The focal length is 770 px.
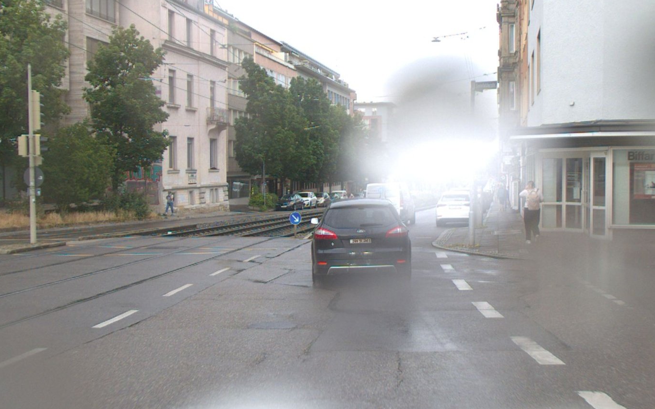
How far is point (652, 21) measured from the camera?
19.0 meters

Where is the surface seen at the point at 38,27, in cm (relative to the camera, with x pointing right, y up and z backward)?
(-1166, 682, -3173)

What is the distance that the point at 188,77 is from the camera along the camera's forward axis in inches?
2180

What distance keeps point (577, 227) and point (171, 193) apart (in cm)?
3299

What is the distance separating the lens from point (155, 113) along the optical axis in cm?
4396

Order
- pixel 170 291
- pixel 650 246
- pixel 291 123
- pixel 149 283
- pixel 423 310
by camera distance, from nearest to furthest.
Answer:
1. pixel 423 310
2. pixel 170 291
3. pixel 149 283
4. pixel 650 246
5. pixel 291 123

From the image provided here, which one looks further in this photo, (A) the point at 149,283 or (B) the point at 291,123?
(B) the point at 291,123

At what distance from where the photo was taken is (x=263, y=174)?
7108cm

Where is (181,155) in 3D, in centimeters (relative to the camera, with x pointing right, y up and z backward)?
(-1017, 325, -5445)

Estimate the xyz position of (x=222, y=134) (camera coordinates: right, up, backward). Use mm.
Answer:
(-8355, 5332, -61958)

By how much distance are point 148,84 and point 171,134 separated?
10079mm

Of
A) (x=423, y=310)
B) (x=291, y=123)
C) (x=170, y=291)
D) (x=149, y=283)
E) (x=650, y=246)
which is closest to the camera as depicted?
(x=423, y=310)

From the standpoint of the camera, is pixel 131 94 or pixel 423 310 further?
pixel 131 94

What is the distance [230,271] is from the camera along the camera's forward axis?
16.2 meters

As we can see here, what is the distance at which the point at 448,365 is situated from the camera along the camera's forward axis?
24.2ft

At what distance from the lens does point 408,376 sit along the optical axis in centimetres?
691

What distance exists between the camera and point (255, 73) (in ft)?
235

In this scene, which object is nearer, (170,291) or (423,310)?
(423,310)

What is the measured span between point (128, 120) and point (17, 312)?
34.0m

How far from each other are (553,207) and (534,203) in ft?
7.90

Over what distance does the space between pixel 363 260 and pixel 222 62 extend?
50321 millimetres

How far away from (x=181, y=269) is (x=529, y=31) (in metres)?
21.0

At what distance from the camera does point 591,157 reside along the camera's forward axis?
20.0m
